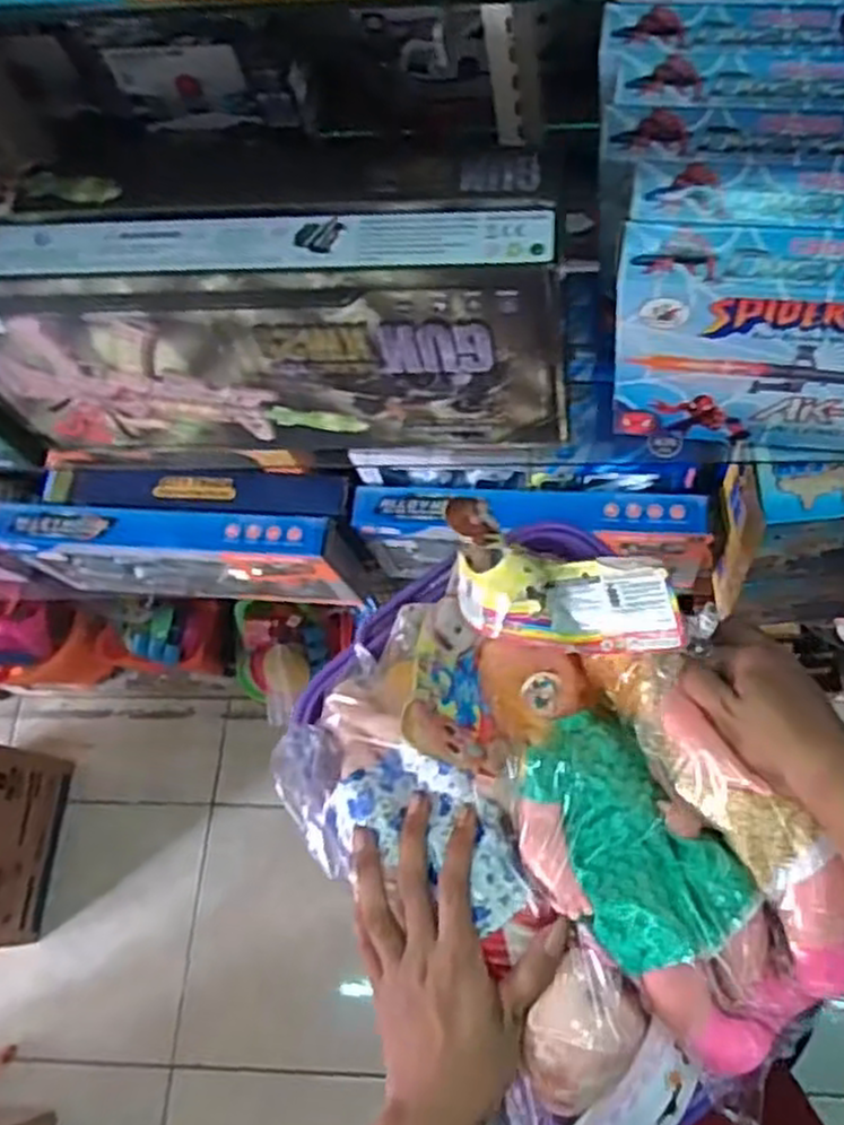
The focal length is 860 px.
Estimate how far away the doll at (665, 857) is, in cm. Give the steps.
Endpoints: (478, 665), (775, 1041)
Real span ≈ 30.8 cm
Apparent span = √((775 − 478)² + (1041 − 665)²) = 479 px
Distance = focal length × real span ÷ apparent span = 860 × 30.8 ÷ 479 = 55.3 cm
